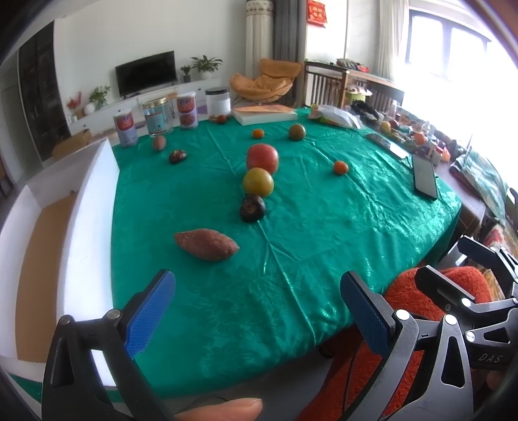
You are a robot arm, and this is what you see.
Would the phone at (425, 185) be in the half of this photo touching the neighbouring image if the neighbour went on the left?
no
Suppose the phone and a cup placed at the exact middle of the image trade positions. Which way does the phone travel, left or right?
left
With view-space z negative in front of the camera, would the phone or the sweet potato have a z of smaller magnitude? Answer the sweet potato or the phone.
the sweet potato
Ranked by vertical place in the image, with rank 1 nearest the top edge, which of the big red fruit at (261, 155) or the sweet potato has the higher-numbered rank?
the sweet potato
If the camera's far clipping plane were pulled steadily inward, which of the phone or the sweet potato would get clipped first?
the phone
